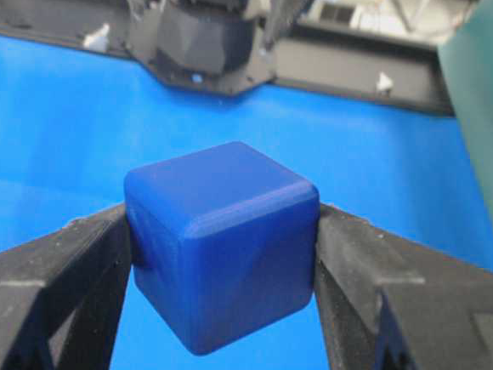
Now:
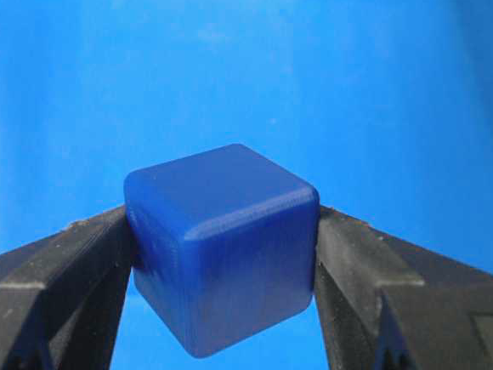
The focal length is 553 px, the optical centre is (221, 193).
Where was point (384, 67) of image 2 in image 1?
hidden
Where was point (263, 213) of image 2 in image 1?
moved
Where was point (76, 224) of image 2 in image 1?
on the gripper
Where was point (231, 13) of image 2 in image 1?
hidden
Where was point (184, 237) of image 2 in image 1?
moved
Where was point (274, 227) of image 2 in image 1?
moved
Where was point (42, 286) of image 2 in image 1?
on the gripper
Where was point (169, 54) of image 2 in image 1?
hidden
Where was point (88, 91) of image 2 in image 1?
hidden
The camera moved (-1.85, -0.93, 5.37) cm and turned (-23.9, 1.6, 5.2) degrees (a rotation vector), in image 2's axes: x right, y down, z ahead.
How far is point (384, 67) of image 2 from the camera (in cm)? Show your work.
In image 1: hidden, so can't triangulate
Depth by eye ≈ 48.0 cm
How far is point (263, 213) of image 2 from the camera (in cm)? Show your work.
In image 1: it moved, so can't triangulate
Depth by eye ≈ 12.4 cm
